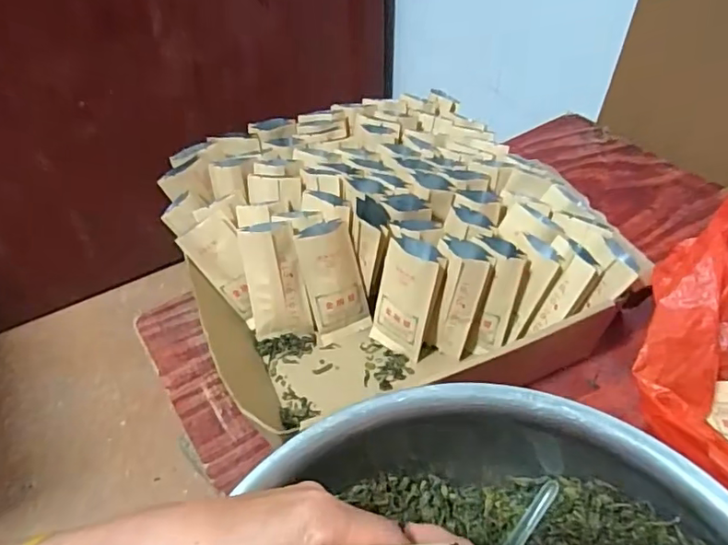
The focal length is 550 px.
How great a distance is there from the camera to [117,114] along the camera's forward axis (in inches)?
37.98

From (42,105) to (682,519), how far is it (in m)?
1.003

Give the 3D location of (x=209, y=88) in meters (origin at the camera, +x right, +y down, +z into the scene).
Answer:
(-0.292, -0.347, 1.047)

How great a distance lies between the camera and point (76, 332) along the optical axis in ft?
3.830

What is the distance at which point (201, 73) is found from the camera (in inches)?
40.53

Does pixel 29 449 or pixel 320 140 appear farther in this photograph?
pixel 29 449

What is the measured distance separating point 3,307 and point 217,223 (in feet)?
2.807

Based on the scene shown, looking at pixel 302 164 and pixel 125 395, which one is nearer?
pixel 302 164

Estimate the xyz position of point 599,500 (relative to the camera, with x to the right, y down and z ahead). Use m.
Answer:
(0.146, 0.141, 0.343)

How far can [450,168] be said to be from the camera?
1.720 feet

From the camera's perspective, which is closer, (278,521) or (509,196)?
(278,521)

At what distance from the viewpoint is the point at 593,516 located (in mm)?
343

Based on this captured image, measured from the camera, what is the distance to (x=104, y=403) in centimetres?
105.6

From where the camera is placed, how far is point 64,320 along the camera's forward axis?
3.849 feet

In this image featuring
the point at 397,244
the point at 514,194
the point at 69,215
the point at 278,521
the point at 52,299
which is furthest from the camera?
the point at 52,299

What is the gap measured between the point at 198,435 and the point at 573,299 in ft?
1.074

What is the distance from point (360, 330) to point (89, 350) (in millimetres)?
858

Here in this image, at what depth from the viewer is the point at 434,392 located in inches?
14.01

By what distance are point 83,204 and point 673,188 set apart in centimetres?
94.8

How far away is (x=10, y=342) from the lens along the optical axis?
113.8cm

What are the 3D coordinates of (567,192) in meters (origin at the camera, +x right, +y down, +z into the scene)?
(0.185, -0.073, 0.505)

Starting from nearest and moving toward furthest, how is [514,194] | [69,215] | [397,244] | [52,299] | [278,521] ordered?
[278,521] < [397,244] < [514,194] < [69,215] < [52,299]

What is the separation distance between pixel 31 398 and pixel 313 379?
0.862m
